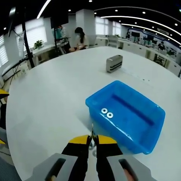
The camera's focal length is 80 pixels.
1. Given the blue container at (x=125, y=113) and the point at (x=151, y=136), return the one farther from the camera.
blue container at (x=125, y=113)
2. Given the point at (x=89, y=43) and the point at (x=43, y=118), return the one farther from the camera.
point at (x=89, y=43)
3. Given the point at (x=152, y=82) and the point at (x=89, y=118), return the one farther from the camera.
point at (x=152, y=82)
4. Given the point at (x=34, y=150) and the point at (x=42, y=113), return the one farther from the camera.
point at (x=42, y=113)
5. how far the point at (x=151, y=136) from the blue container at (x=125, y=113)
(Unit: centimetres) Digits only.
9
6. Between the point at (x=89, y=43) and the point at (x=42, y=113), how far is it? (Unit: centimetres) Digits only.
220
